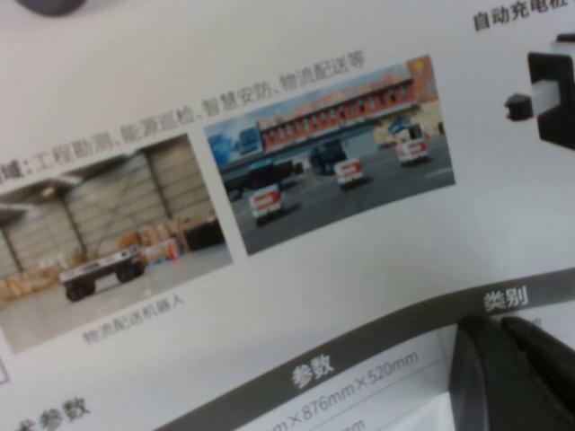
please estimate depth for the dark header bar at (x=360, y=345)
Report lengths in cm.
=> 10.3 cm
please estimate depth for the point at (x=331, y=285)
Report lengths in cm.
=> 9.9 cm
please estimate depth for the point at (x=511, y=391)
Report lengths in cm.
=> 8.3 cm
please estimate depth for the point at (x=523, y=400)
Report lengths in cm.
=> 8.1 cm
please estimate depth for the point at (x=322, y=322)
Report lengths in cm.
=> 10.0 cm
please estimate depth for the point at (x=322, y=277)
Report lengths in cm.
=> 9.8 cm
